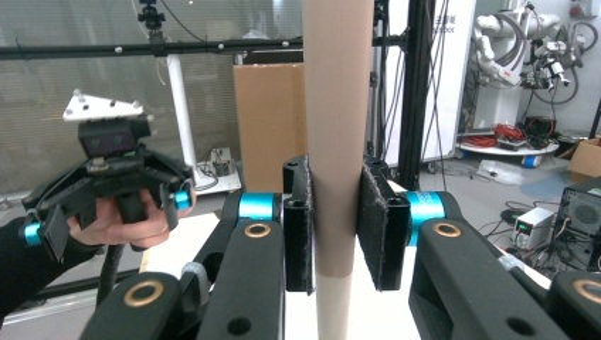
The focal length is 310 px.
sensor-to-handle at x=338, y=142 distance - 0.09 metres.
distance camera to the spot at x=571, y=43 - 2.59 metres.
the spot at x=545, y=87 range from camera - 2.52 metres.
